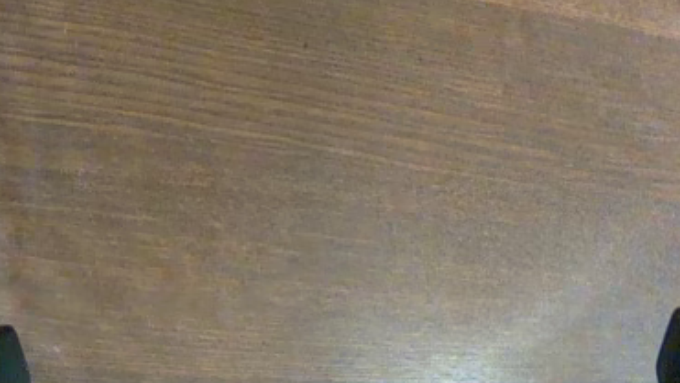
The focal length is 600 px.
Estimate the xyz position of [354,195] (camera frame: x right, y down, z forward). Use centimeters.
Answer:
(0.8, 0.2, 34.4)

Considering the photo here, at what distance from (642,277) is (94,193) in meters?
0.338

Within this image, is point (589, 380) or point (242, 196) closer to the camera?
point (242, 196)

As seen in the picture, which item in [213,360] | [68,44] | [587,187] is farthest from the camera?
[587,187]

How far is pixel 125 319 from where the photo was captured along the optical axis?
0.324 m

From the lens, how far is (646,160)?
1.253 ft

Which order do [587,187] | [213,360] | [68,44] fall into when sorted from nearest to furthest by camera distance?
[68,44] → [213,360] → [587,187]

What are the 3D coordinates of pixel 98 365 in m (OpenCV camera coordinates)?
(-0.130, 0.093, 0.324)

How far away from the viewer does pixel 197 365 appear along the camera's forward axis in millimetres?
335

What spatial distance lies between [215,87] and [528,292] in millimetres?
226

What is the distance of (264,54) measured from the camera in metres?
0.324

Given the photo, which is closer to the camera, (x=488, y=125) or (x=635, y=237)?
(x=488, y=125)

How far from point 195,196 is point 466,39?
18.1cm

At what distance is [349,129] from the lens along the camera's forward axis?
1.112ft

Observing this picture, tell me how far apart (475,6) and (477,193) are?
11.1cm

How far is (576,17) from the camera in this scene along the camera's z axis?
1.185ft

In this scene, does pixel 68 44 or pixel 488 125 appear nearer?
pixel 68 44

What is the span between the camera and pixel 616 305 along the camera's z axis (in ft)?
1.272

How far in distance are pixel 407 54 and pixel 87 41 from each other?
17.6 centimetres

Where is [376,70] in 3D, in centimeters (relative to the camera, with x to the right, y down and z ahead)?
(2.1, -7.0, 33.9)

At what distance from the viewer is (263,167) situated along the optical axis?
0.331 metres

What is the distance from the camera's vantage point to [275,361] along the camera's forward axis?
1.130ft

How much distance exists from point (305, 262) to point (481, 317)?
0.114 metres
